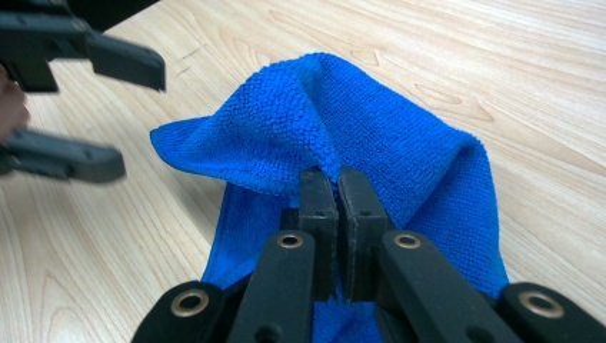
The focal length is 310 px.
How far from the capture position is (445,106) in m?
0.223

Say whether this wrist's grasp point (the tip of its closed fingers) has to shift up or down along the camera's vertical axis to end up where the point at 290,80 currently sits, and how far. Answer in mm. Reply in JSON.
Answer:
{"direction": "up", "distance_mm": 44}

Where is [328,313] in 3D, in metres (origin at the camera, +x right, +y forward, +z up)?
(0.012, 0.142, -0.065)

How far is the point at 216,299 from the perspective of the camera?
0.057 m

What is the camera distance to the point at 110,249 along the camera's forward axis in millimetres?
206

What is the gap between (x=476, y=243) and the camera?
0.420 ft

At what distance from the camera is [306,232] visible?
73 mm

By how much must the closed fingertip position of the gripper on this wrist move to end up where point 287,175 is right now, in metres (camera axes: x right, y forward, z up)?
(-0.015, 0.012, 0.005)

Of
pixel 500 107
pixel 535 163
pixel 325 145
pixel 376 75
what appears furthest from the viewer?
pixel 376 75

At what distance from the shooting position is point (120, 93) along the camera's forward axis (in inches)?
12.01

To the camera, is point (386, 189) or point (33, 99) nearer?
point (386, 189)

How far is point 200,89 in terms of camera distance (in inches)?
11.24

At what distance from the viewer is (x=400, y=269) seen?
60mm

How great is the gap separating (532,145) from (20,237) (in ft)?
1.173

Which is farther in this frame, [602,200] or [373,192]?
[602,200]

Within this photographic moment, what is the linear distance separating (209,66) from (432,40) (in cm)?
20.6

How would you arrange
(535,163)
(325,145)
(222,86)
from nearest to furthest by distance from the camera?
(325,145) < (535,163) < (222,86)

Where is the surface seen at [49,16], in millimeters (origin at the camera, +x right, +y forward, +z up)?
(-142, 173, 87)

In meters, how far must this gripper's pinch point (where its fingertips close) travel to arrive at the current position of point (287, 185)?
0.018

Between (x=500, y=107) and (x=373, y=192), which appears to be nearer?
(x=373, y=192)

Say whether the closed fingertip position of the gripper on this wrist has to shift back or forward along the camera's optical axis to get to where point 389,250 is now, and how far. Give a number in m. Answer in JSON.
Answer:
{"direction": "back", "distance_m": 0.046}

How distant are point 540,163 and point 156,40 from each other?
37.9 centimetres

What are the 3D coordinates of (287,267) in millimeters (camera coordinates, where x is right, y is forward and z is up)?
(-3, 61, -19)

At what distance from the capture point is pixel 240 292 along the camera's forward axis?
0.209 feet

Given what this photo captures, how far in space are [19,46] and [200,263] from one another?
0.494 feet

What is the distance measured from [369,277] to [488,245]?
78 mm

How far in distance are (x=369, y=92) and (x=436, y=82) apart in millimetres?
106
